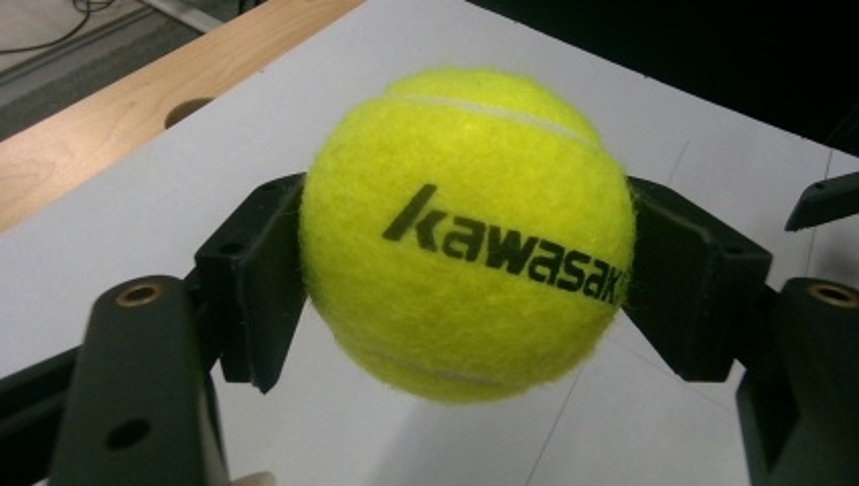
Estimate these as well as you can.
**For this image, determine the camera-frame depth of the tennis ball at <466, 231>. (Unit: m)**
about 0.075 metres

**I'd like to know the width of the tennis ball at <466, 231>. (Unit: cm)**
about 6.8 centimetres

